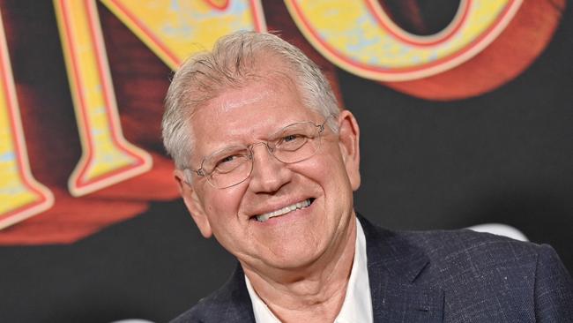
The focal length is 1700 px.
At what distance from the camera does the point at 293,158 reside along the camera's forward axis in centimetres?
398

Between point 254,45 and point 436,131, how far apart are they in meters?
1.62

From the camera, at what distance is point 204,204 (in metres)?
4.27

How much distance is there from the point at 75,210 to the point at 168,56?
0.59 meters

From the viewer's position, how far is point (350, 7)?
5684mm

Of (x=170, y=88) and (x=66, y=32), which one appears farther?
(x=66, y=32)

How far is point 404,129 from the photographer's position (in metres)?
5.71

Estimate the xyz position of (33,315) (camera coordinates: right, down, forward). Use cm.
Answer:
(-81, 50, 548)

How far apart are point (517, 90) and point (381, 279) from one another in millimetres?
1532

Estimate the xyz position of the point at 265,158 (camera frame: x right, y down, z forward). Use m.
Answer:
(-0.05, -0.01, 3.96)

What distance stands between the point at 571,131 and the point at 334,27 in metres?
0.86

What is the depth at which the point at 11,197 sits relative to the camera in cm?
545

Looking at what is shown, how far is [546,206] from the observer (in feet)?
18.7

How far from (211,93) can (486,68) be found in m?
1.78

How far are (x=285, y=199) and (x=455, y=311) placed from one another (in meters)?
0.52

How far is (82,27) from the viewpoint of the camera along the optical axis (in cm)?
546

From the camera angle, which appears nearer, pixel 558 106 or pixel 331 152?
pixel 331 152

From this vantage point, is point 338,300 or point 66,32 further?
point 66,32

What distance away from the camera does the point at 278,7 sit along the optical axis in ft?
18.5

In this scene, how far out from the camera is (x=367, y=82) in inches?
224

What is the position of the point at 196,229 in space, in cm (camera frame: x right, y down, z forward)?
(-30, 23, 568)
